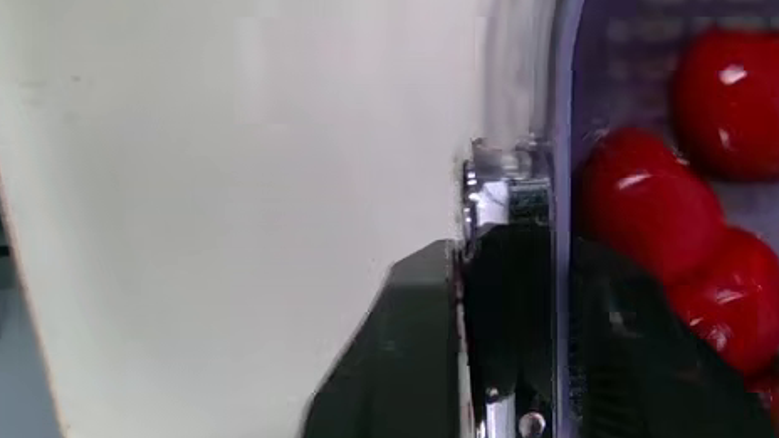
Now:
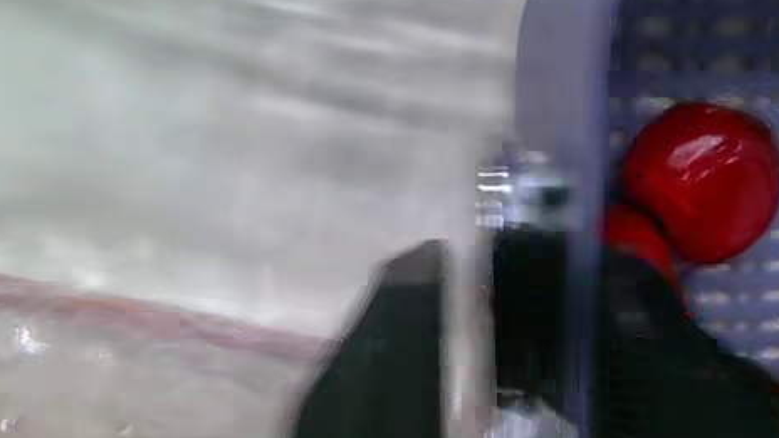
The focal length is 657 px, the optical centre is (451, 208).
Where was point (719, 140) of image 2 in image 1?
moved
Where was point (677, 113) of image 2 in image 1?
moved
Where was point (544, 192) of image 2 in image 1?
moved
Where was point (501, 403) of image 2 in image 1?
moved
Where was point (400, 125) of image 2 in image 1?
out of view
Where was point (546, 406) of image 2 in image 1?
moved
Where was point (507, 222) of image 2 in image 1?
moved
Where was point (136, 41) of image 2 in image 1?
out of view
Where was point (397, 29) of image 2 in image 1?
out of view
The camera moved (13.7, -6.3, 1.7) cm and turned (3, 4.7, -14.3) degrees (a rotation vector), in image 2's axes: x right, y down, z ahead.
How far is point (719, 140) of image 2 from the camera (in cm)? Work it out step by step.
Match in image 1: it moved, so can't triangulate
Depth ≈ 11.5 cm
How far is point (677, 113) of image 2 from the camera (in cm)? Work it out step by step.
Match in image 1: it moved, so can't triangulate
Depth ≈ 12.0 cm
